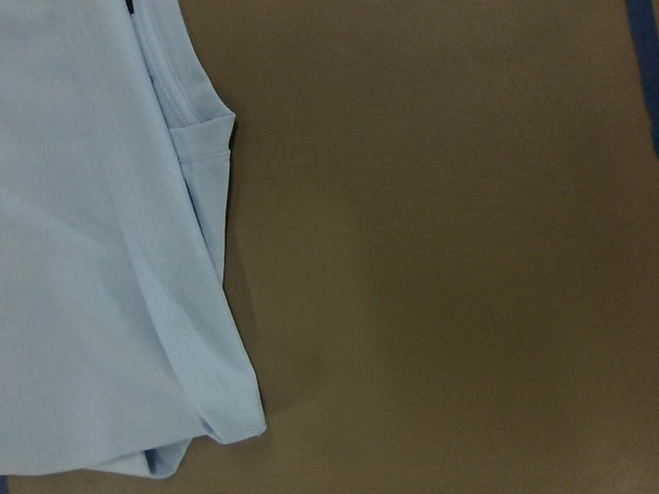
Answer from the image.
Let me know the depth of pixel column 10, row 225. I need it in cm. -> About 28 cm
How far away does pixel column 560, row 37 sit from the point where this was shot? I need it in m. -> About 0.21 m
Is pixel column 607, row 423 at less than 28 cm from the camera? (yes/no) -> Yes
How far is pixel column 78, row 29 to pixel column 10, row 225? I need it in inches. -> About 5 in
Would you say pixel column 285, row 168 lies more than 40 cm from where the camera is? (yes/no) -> No
